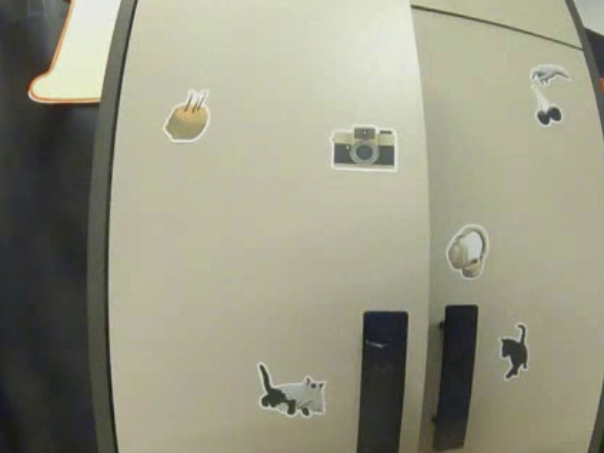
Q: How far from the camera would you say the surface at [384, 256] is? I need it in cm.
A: About 31.7 cm
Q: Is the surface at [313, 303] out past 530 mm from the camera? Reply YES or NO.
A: NO
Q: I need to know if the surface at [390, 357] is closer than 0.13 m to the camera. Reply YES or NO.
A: NO
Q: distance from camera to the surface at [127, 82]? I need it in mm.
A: About 347 mm
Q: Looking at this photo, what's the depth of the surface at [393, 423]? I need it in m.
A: About 0.297 m
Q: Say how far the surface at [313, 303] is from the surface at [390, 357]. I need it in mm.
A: About 70 mm
